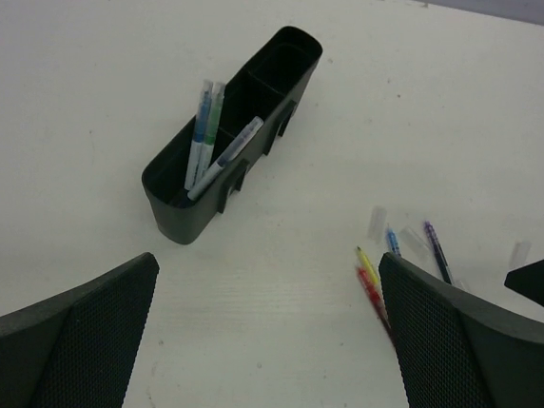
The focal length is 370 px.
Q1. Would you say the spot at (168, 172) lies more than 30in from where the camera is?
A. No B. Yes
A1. A

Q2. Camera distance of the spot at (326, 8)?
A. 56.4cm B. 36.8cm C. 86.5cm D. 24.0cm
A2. A

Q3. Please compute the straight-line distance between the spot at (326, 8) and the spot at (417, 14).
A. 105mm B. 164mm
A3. B

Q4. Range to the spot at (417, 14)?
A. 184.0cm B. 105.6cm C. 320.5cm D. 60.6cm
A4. D

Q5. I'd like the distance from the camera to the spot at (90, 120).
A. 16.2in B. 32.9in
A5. A

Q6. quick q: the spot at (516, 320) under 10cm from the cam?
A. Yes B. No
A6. A

